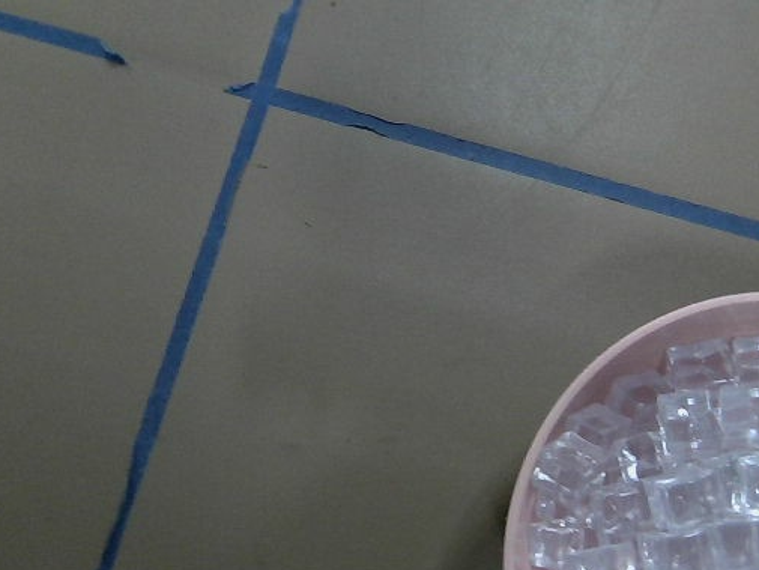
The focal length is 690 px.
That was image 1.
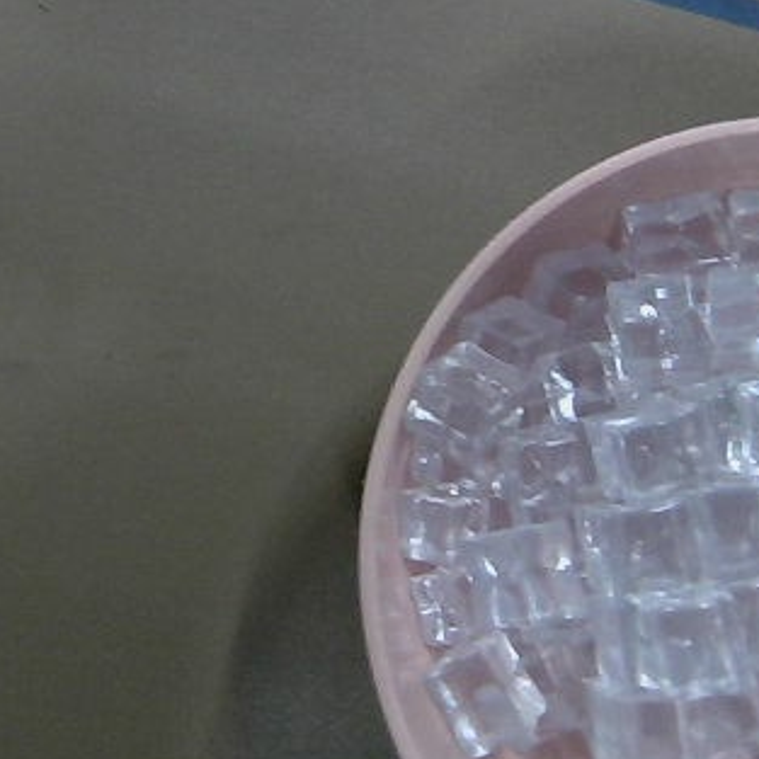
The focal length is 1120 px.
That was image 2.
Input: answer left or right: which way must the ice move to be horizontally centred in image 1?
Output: Left
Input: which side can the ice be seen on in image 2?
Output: Right
